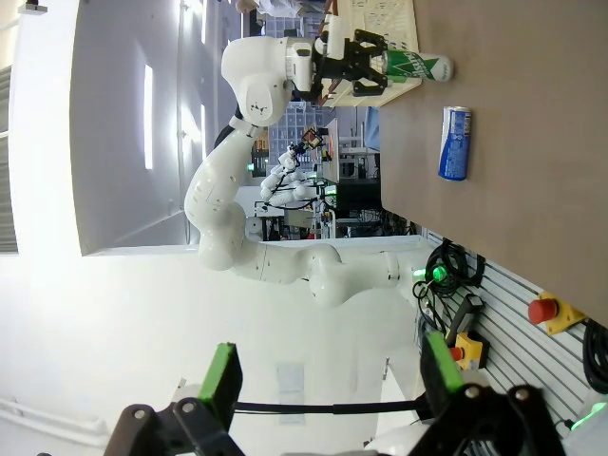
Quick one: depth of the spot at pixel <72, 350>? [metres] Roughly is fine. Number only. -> 2.0
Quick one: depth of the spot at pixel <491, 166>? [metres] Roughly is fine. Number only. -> 0.5
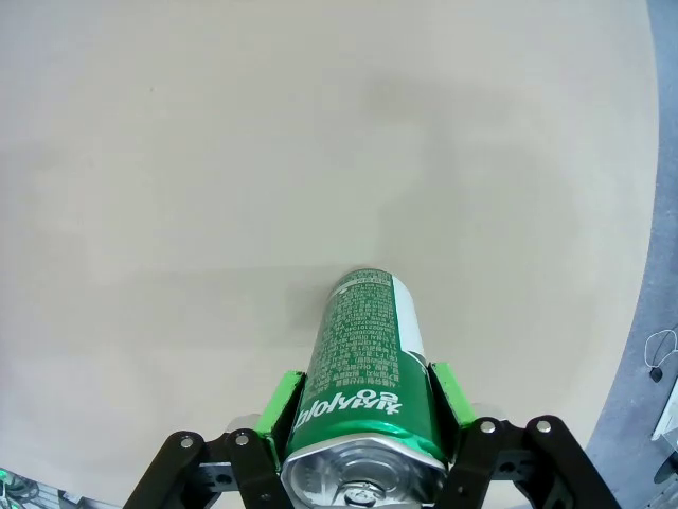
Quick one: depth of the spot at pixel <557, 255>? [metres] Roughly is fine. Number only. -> 0.2
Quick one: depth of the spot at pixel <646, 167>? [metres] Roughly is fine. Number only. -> 0.2
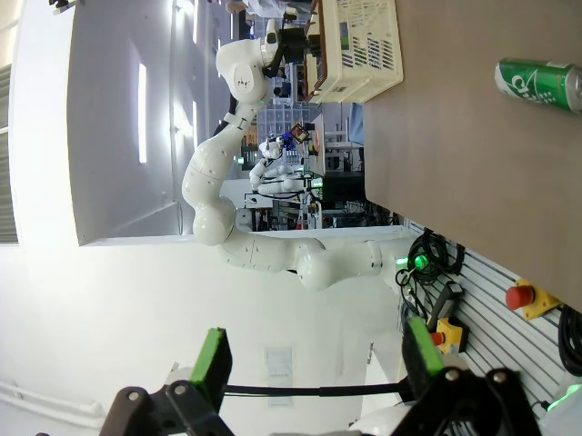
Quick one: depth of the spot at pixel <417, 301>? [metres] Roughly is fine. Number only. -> 0.9
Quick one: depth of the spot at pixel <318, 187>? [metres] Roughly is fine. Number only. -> 2.9
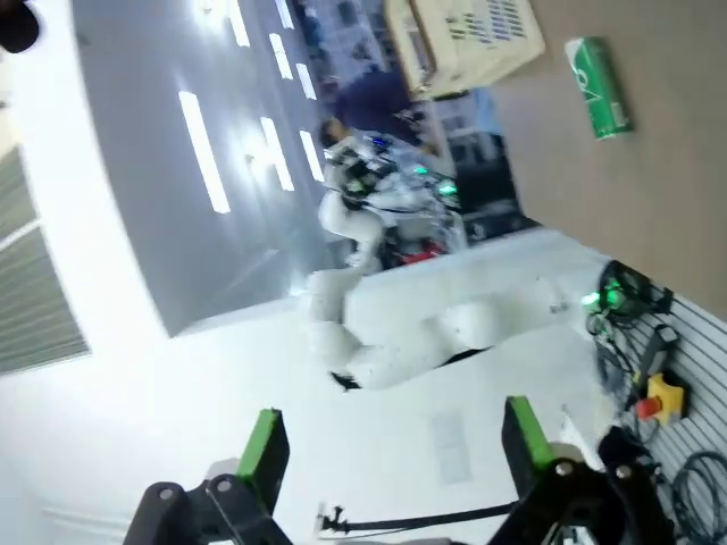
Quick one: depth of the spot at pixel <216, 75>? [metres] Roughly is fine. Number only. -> 3.4
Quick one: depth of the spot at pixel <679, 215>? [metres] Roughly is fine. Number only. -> 0.4
